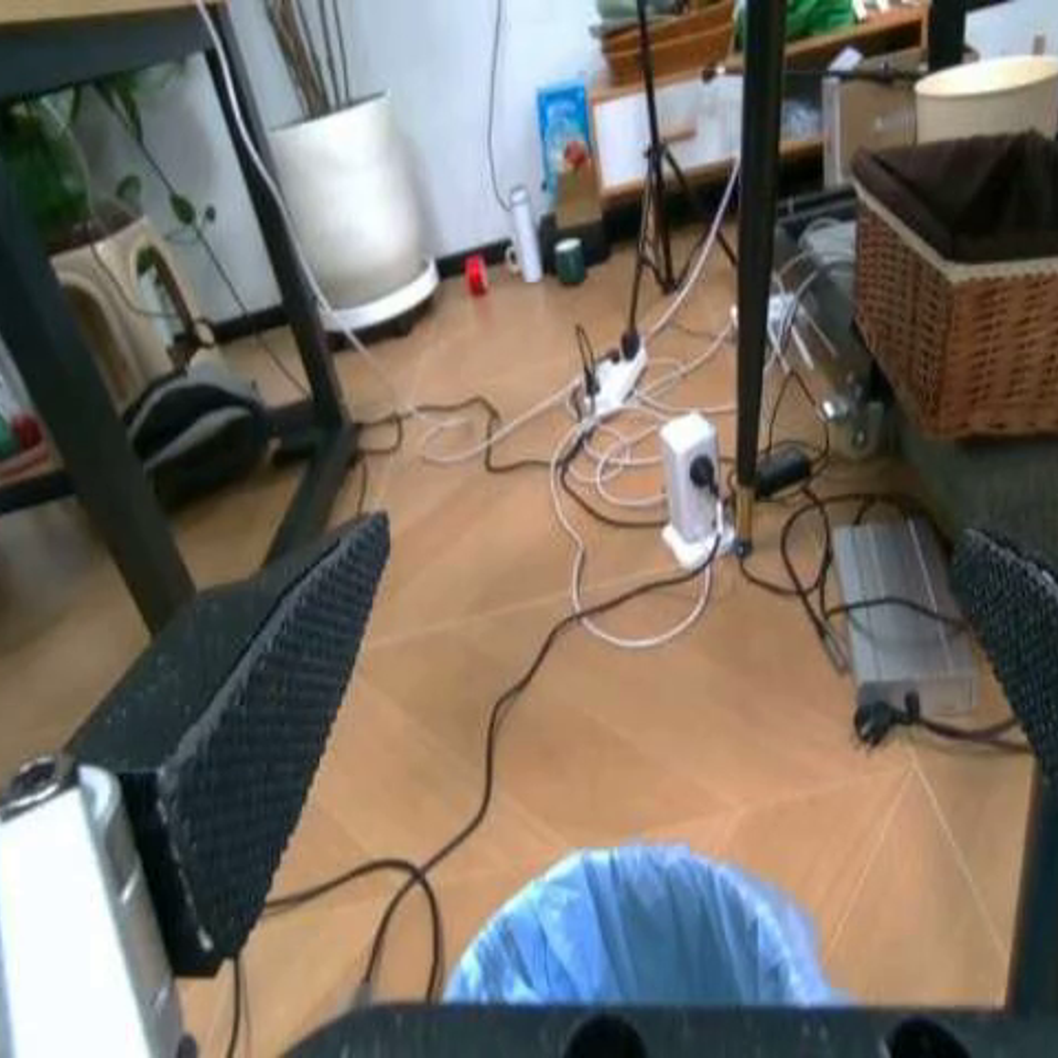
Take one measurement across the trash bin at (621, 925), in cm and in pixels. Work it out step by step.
Actual size ≈ 20.9 cm
Edges: (486, 925), (810, 925)
Size in pixels = 810 - 486 = 324 px
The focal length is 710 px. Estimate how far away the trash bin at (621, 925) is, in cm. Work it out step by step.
Distance = focal length × actual size / size in pixels = 710 × 20.9 / 324 = 45.8 cm
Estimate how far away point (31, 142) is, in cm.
174.4
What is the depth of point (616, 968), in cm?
51.9
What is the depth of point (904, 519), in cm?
108.9
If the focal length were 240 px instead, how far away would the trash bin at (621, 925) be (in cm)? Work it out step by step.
Distance = focal length × actual size / size in pixels = 240 × 20.9 / 324 = 15.5 cm
